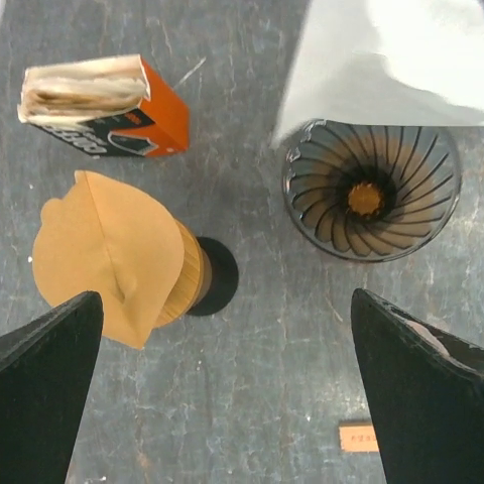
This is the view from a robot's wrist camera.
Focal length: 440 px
Is the brown paper filter at [108, 246] located at the right of the gripper, in this picture?
Answer:
No
Along the approach direction, how far is the brown paper filter at [108, 246] past the fingertips?
Answer:
~0.137 m
